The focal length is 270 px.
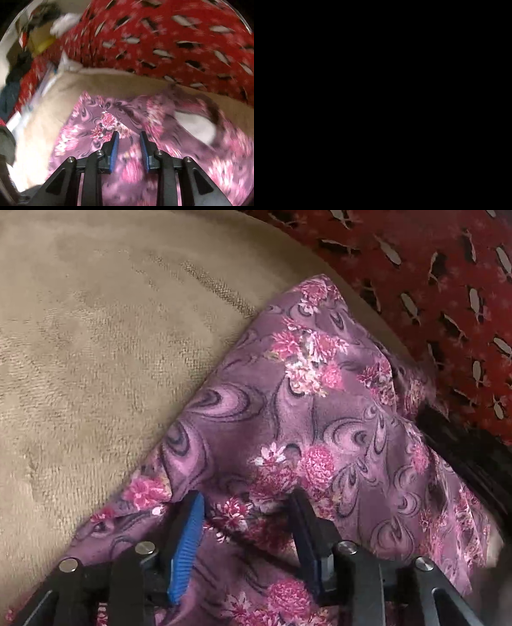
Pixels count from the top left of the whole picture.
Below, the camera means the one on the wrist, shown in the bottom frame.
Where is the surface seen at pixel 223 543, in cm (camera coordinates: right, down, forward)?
(-1.3, 5.1, 9.9)

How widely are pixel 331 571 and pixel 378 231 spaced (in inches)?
15.19

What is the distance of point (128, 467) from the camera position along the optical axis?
0.304 ft

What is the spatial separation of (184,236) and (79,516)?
0.191m

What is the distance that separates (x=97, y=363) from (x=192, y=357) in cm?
4.6

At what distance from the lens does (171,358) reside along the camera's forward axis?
0.120 metres

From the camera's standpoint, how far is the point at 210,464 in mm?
106

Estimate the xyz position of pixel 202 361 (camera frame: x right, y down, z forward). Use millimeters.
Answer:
(-26, -28, 128)

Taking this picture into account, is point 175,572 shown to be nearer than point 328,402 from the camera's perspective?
Yes

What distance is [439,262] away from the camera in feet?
0.812

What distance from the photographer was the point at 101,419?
0.307ft

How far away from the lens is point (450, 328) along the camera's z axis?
0.975 ft

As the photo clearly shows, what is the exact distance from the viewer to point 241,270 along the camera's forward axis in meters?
0.173

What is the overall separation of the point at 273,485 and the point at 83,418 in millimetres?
84

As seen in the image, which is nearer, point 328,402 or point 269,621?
point 269,621

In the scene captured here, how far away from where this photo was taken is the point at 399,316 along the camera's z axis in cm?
33.3

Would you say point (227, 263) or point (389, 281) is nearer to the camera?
point (227, 263)
